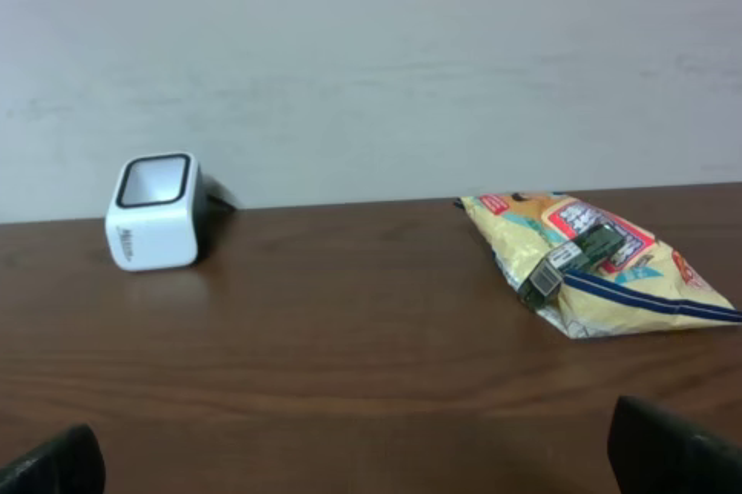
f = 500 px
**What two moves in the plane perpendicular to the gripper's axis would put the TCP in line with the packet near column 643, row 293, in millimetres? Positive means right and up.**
205, -81

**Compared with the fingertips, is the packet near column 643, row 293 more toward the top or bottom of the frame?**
top

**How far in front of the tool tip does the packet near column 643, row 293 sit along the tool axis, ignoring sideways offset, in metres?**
0.230

